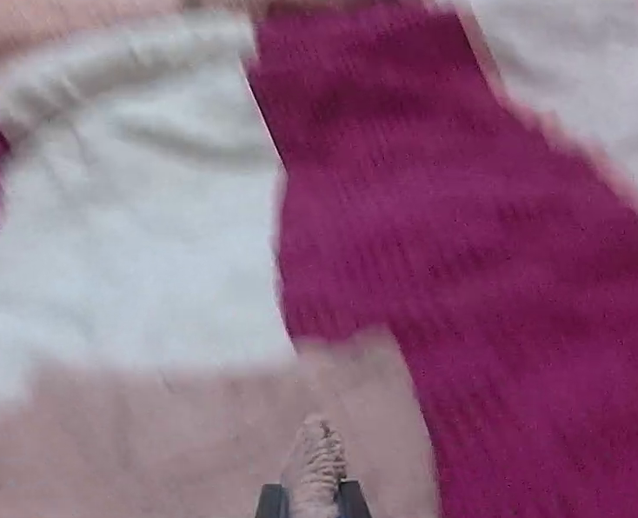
Input: Taking depth into account, what's the distance between the spot at pixel (290, 417) and the spot at pixel (13, 508) (centimeters)?
Output: approx. 11.7cm
Input: The spot at pixel (13, 508) is how far from the camera (centimeters)?
Output: approx. 21.9cm
Input: For this image, determine the depth of the spot at pixel (238, 439). [centimeters]
Output: approx. 22.4cm
Input: Estimate the real-world distance between the spot at pixel (238, 439) and the spot at pixel (397, 115). [centimeters]
Output: approx. 31.3cm
Input: Is the spot at pixel (116, 55) or the spot at pixel (290, 417) the nearer one?
Output: the spot at pixel (290, 417)
Input: The spot at pixel (355, 468) further away than the spot at pixel (397, 115)?
Output: no
